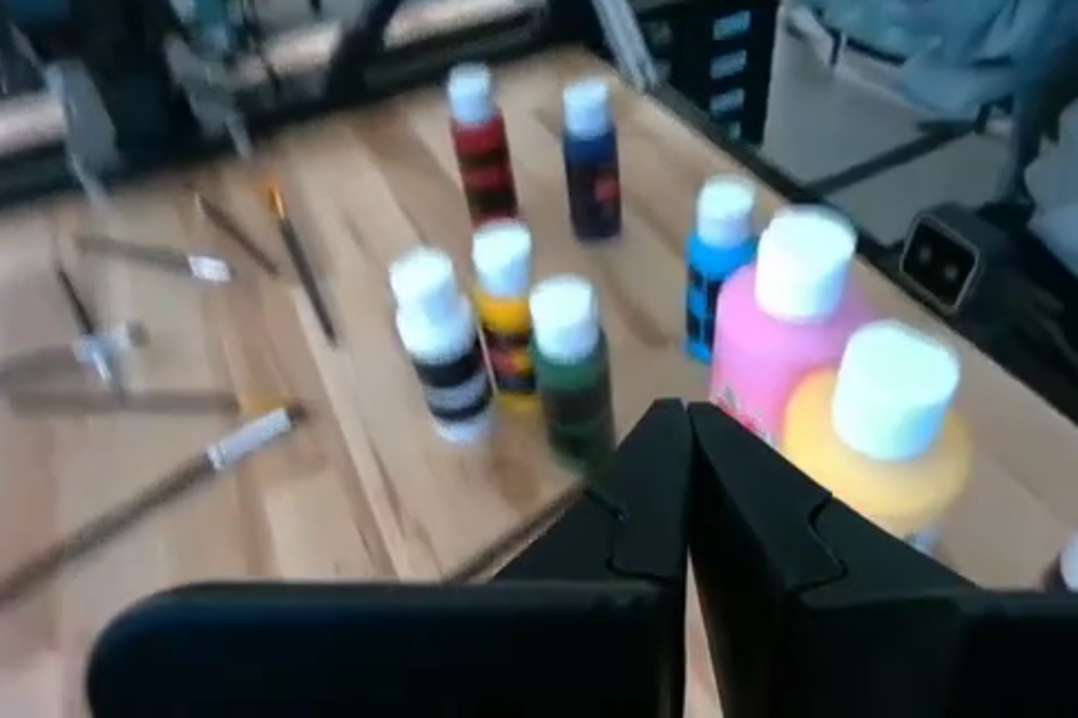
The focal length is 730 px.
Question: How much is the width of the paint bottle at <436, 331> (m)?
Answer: 0.030 m.

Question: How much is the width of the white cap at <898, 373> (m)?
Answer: 0.026 m.

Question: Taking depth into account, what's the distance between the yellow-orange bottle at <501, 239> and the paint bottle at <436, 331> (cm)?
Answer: 4.9 cm.

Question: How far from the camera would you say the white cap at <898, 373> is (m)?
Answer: 0.174 m.

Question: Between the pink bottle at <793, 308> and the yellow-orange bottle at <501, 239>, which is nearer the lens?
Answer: The pink bottle.

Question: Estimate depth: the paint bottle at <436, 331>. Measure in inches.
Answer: 12.4 in.

